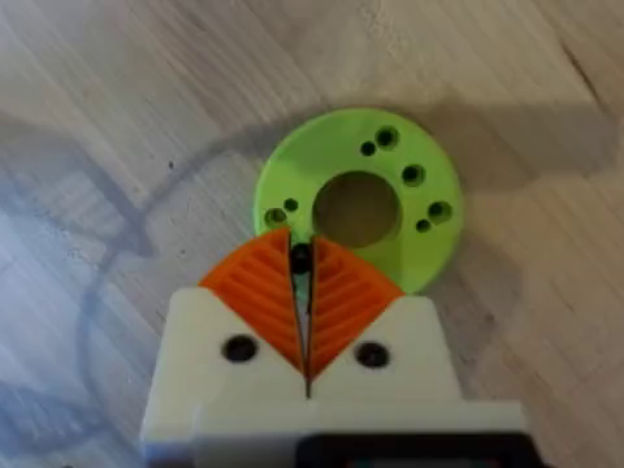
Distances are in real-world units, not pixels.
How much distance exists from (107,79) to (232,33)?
0.06 meters

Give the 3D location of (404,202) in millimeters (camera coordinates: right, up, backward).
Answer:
(41, 14, -212)

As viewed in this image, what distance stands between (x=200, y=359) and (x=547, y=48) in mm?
188

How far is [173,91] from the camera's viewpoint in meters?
0.21

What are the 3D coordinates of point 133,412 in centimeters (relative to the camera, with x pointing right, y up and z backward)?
(-9.3, -9.3, -24.5)

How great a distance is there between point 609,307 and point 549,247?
41 mm

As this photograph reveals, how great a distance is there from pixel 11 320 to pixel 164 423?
0.15 meters

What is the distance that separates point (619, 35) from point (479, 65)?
0.191 feet

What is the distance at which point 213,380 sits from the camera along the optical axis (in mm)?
146

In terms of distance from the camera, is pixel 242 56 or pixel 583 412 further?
pixel 583 412

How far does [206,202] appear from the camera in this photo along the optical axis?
0.728ft

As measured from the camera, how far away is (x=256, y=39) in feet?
0.68

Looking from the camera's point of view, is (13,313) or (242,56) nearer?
(242,56)

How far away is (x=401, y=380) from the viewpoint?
0.15m

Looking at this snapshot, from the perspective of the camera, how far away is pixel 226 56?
20.9 cm

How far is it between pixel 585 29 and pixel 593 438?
0.631 ft

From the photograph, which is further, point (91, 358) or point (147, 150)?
point (91, 358)

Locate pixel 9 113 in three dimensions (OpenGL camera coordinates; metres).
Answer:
(-0.141, 0.056, -0.217)

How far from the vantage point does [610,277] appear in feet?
0.73

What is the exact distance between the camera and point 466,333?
23.1 cm

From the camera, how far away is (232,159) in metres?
0.22
